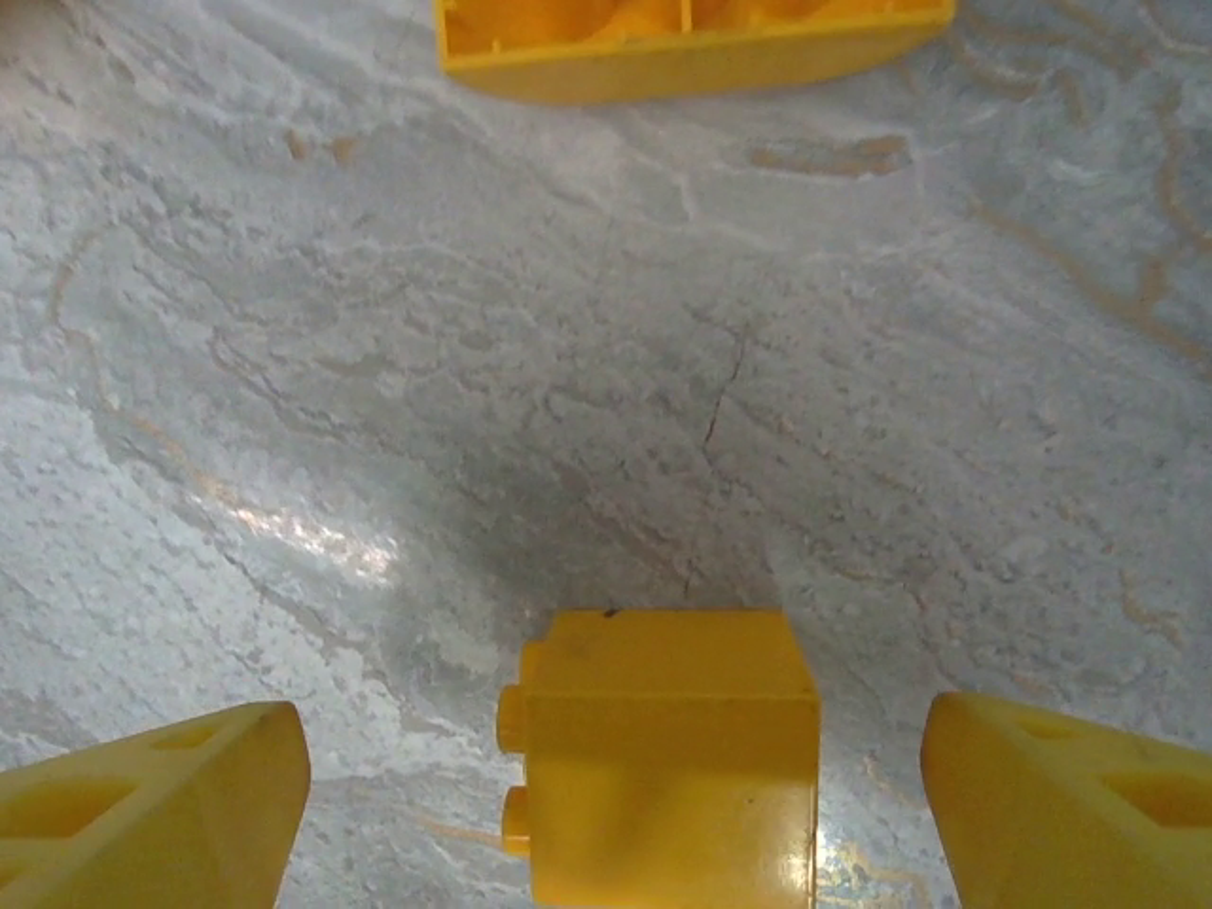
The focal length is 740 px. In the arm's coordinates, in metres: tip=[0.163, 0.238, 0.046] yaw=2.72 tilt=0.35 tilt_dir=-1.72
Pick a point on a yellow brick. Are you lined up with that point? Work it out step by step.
Yellow brick: at (663, 756)
Spot straight below the gripper: (618, 727)
Error right in the picture ≈ 0.006 m
Error up in the picture ≈ -0.004 m
Picture right, in the arm's axes = (cos(yaw), sin(yaw)) = (cos(2.72), sin(2.72)) = (-0.912, 0.409)
Picture up, in the arm's axes = (-sin(yaw), cos(yaw)) = (-0.409, -0.912)
Move = error right * picture right + error up * picture up = 0.006 * (-0.912, 0.409) + (-0.004) * (-0.409, -0.912) = (-0.004, 0.006) m
New position = tip + move = (0.163, 0.238) + (-0.004, 0.006) = (0.159, 0.244) m
Distance to move = sqrt((-0.004)^2 + 0.006^2) = 0.007 m
Lined up (within 0.02 m)? 0.007 < 0.02, so yes
